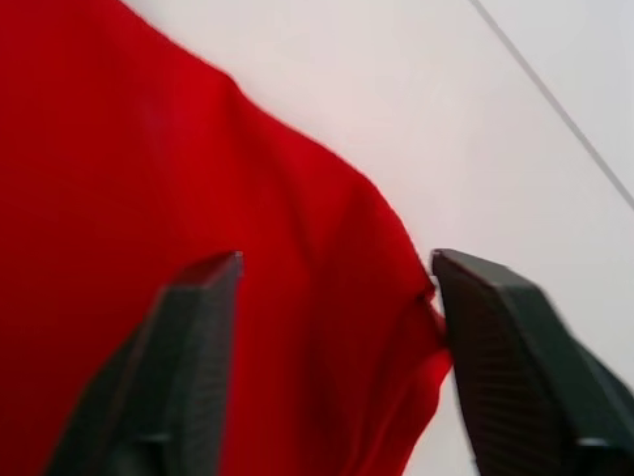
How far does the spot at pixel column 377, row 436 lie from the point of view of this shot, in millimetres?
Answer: About 93mm
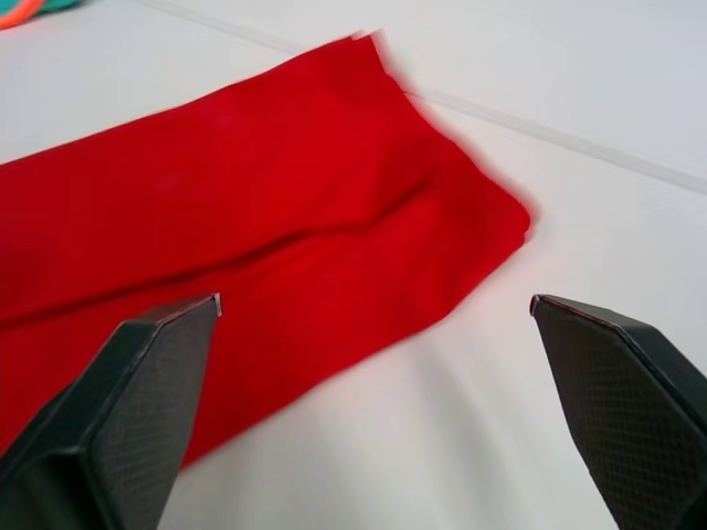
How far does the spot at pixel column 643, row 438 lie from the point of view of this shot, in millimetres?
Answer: About 64mm
